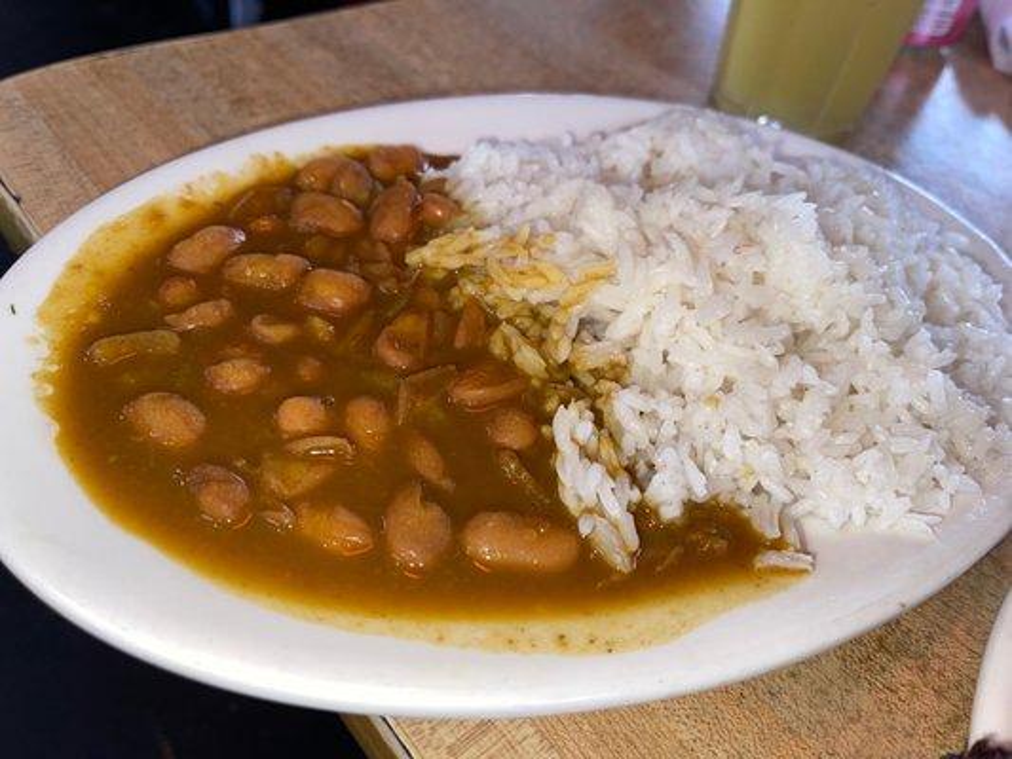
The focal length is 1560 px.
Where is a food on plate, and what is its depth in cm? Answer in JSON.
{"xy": [534, 376], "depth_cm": 34.6}
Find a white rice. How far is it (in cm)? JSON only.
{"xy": [739, 327], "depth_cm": 34.6}
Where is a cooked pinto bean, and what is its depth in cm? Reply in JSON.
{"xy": [519, 543], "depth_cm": 31.2}
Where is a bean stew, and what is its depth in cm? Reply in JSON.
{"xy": [342, 414], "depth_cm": 33.1}
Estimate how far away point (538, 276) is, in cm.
35.8
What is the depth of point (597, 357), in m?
0.350
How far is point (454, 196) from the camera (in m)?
0.390
